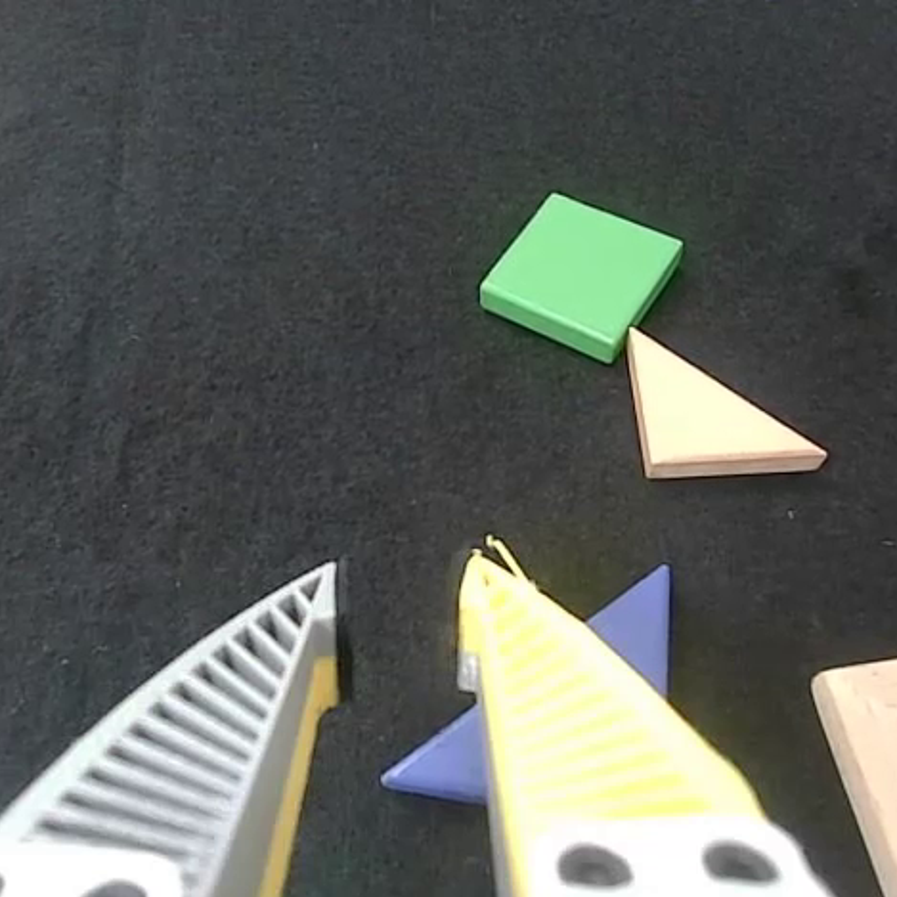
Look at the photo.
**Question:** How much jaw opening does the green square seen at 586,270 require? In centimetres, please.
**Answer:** approx. 3.5cm

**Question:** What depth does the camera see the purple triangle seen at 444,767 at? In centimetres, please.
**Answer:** approx. 15.2cm

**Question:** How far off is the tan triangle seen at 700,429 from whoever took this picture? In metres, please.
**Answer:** approx. 0.180m

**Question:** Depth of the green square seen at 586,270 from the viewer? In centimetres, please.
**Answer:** approx. 20.3cm

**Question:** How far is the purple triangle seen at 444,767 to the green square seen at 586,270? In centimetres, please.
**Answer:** approx. 11.5cm

